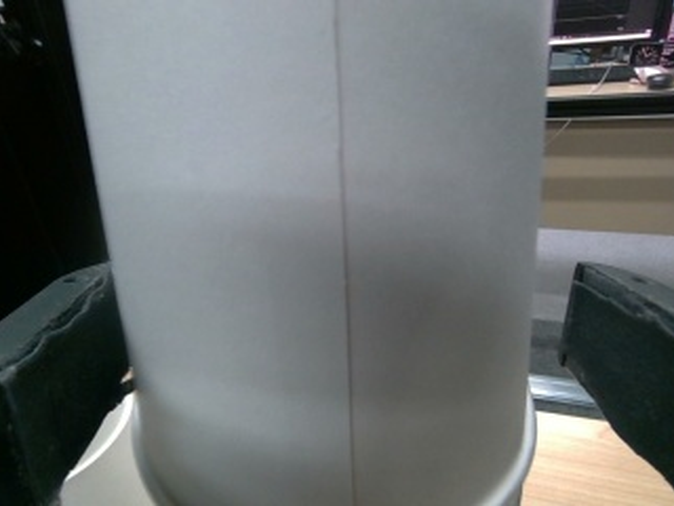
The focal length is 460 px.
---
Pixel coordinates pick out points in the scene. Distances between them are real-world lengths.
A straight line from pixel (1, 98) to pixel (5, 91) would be 2 cm long.
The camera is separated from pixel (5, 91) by 114 cm.
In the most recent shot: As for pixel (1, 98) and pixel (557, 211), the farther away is pixel (557, 211).
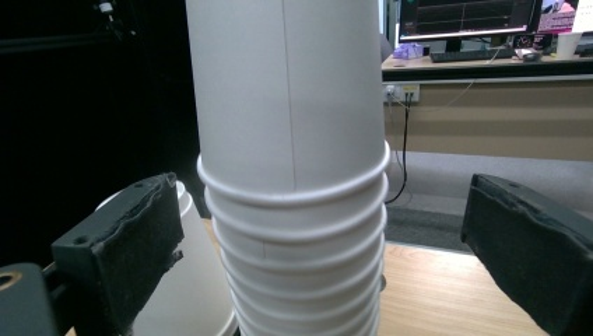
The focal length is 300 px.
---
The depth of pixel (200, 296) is 21 cm.
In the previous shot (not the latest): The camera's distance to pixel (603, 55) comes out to 159 cm.
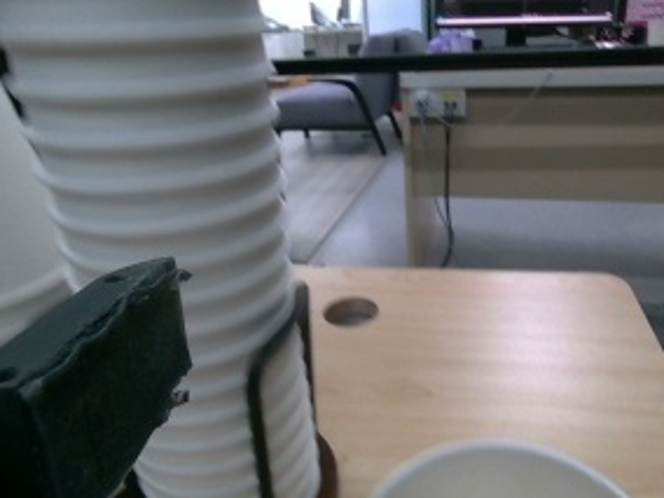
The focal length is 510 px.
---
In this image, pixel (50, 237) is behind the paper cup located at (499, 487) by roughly 8 cm.
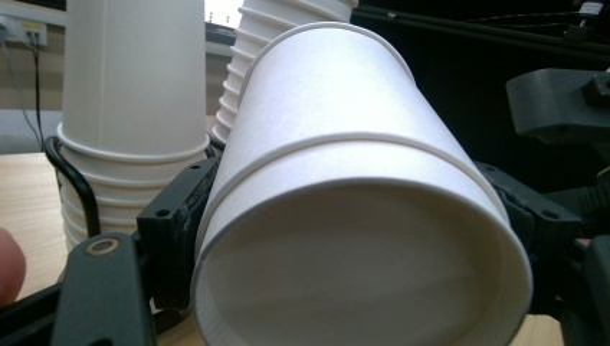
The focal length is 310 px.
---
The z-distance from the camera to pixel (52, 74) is 126 cm.
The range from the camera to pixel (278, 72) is 10 cm.
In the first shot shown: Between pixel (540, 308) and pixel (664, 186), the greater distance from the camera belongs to pixel (540, 308).
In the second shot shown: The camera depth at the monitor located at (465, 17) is 152 cm.
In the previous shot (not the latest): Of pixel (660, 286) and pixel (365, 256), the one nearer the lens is pixel (660, 286).
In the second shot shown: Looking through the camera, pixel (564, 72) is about 90 cm away.
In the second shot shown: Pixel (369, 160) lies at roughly 12 cm from the camera.
